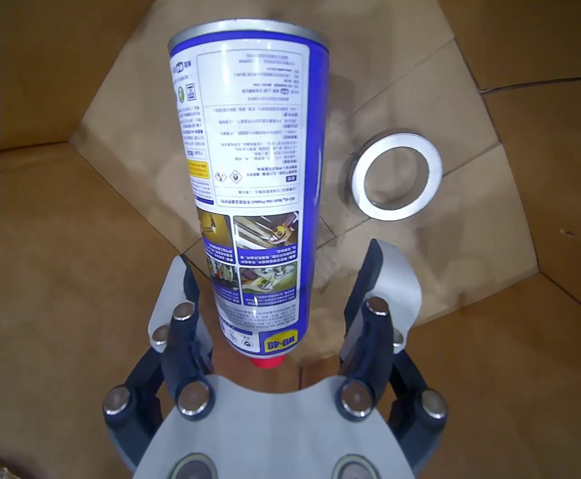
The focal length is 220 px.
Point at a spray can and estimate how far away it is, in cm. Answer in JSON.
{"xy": [255, 181], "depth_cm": 7.5}
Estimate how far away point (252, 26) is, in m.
0.053
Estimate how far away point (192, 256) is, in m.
0.189
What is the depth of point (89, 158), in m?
0.156
